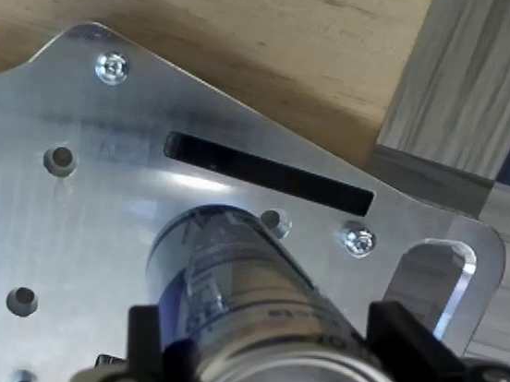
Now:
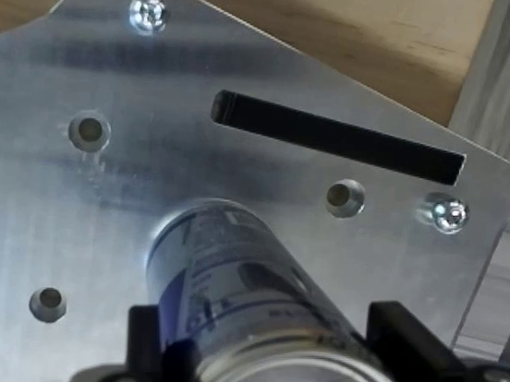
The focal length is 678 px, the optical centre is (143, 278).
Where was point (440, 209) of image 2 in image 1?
[352, 236]
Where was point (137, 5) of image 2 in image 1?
[102, 59]
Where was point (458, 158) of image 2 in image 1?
[369, 194]
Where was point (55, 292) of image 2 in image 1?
[29, 292]
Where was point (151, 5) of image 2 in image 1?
[114, 60]
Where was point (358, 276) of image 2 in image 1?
hidden
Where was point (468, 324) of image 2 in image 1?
hidden
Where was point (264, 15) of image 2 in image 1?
[212, 67]
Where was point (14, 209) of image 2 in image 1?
out of view
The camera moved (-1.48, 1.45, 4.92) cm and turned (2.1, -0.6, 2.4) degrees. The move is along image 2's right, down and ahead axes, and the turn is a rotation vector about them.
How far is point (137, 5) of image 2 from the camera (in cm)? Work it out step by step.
Match in image 1: (102, 59)
Lens distortion: small
Corrected for the turn = (102, 59) rotated by (-2.1, 0.6, -2.4) degrees = (101, 88)
Disparity in y = 88 - 5 = 83 px
Pixels from centre = 88 - 278 = -190 px
Depth = (focal length * move down - pixels from centre * move ahead) / disparity = (678 * 1.45 - (-190) * 4.92) / 83 = (983.1 - (-934.8)) / 83 = 1917.9 / 83 = 23.1 cm
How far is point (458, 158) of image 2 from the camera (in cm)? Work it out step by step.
Match in image 1: (369, 194)
Lens distortion: small
Corrected for the turn = (369, 194) rotated by (-2.1, 0.6, -2.4) degrees = (373, 209)
Disparity in x = 373 - 458 = -85 px
Pixels from centre = 373 - 143 = 230 px
Depth = (focal length * move right - pixels from centre * move ahead) / disparity = (678 * (-1.48) - 230 * 4.92) / (-85) = (-1003.44 - 1131.6) / (-85) = -2135.04 / (-85) = 25.1 cm
